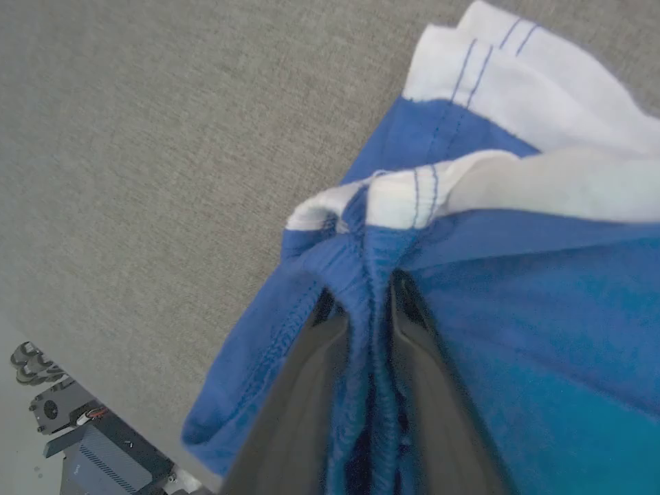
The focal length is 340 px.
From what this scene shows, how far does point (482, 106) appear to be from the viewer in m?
0.094

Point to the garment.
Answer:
(590,323)

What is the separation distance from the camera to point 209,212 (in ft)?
0.432

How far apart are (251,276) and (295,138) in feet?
0.170

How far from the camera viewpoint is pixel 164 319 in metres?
0.145

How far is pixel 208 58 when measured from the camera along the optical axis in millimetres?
128

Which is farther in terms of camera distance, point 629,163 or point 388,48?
point 388,48

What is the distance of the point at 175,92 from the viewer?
13.2cm

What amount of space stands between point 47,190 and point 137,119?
0.060 metres

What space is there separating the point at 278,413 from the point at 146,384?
123 millimetres

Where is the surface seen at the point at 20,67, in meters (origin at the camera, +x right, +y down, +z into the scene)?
(-0.141, -0.082, 0.159)

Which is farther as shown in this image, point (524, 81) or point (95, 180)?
point (95, 180)

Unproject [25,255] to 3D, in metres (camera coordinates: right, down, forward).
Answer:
(-0.145, 0.004, 0.170)

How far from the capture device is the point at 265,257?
0.126 metres

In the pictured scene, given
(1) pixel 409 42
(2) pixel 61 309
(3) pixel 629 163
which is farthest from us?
(2) pixel 61 309

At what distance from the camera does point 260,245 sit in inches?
4.95

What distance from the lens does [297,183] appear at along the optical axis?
0.119 meters

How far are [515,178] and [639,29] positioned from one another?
0.060m
